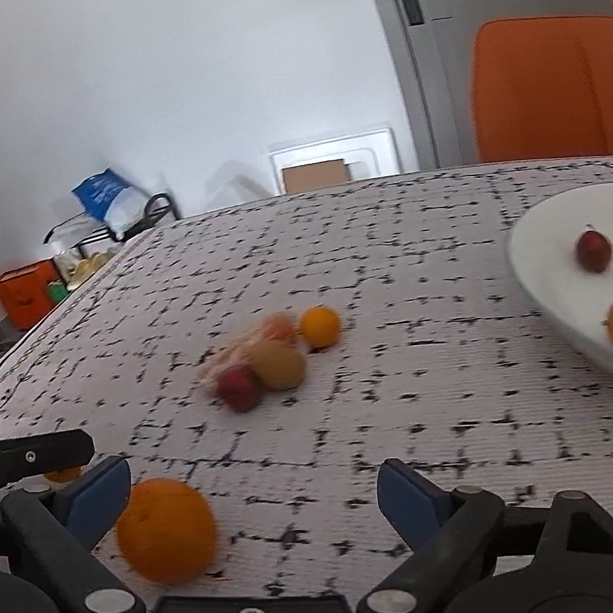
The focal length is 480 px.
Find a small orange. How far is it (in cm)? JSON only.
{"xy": [320, 327], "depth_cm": 26.5}
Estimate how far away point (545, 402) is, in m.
0.18
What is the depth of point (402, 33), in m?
1.27
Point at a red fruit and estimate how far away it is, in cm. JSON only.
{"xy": [239, 389], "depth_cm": 24.5}
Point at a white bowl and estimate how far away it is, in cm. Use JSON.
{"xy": [554, 259], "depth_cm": 23.4}
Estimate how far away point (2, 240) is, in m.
2.37
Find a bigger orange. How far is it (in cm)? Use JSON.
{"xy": [166, 529], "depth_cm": 16.3}
